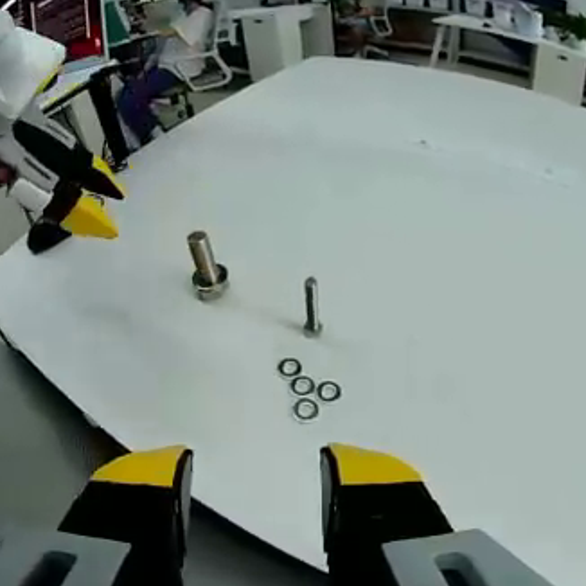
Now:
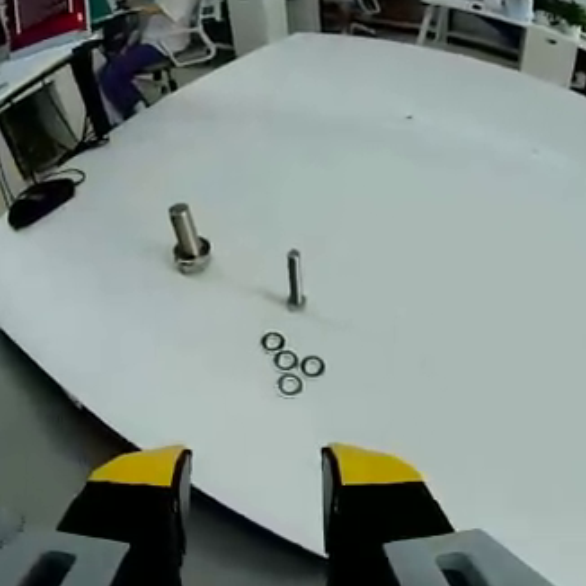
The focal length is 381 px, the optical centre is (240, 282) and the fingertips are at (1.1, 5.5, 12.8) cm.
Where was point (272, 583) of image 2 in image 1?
out of view
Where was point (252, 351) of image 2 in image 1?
[269, 377]
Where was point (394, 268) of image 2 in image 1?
[409, 292]
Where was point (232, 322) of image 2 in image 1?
[249, 348]
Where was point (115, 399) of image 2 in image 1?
[131, 422]
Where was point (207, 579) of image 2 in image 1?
out of view
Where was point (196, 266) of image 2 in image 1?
[214, 293]
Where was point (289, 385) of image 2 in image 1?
[305, 410]
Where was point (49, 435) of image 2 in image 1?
[66, 458]
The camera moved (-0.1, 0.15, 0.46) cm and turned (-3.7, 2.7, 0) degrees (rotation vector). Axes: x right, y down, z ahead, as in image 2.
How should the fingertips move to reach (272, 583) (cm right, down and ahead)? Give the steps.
In image 1: out of view, so can't triangulate
Estimated depth ≈ 17.4 cm
Right of the camera ≈ 1.9 cm
Down from the camera ≈ 18.0 cm
Offset = (right, down, depth) - fingertips = (1.9, 18.0, 17.4) - (1.1, 5.5, 12.8) = (0.8, 12.5, 4.6) cm
Between the fingers? no
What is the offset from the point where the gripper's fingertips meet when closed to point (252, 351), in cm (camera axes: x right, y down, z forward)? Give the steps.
In image 1: (269, 377)
Lens distortion: small
With the camera's turn undone = (269, 377) rotated by (3.7, -2.7, 0) degrees = (251, 351)
Parallax in x = 251 - 252 = -1 px, too small to triangulate
Estimated depth ≈ 29.2 cm
Right of the camera = (x - centre x) × depth / focal length = (252 - 240) × 29.2 / 381 = 0.9 cm
Down from the camera = (y - centre y) × depth / focal length = (351 - 282) × 29.2 / 381 = 5.3 cm
Offset = (right, down, depth) - fingertips = (0.9, 5.3, 29.2) - (1.1, 5.5, 12.8) = (-0.2, -0.2, 16.4) cm
Between the fingers? no
